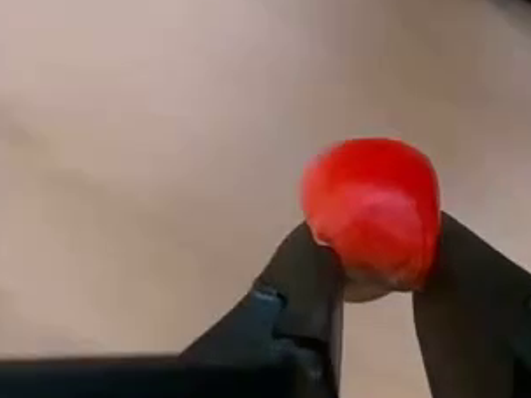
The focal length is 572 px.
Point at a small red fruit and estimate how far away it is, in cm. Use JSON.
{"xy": [368, 211], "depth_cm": 8.9}
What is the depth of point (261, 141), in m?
0.158
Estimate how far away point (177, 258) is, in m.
0.171
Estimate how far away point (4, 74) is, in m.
0.165
